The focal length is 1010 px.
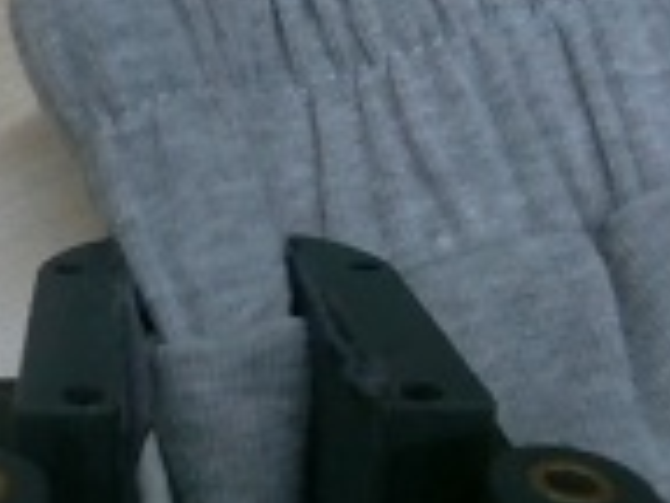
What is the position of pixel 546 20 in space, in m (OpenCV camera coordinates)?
(0.024, -0.027, 0.125)

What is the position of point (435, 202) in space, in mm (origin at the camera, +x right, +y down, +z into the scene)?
(10, -5, 110)

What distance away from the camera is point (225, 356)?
0.299ft

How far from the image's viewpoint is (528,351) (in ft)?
0.341

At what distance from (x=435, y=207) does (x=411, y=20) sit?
24 millimetres

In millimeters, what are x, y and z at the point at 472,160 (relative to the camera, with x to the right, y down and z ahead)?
(14, -10, 113)

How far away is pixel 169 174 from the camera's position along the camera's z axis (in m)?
0.098

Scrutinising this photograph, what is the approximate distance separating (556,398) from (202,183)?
0.130 ft

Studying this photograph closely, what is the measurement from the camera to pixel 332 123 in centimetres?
11.1

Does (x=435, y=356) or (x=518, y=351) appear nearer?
(x=435, y=356)

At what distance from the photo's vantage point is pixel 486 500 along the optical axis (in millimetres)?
72

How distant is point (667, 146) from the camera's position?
4.71 inches

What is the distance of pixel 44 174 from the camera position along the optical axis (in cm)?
12.0

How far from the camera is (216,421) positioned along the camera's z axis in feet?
0.296

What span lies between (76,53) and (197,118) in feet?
0.046

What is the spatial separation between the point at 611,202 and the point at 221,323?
0.153ft

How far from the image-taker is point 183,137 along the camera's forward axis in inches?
3.93

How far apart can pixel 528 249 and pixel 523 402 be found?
0.64 inches
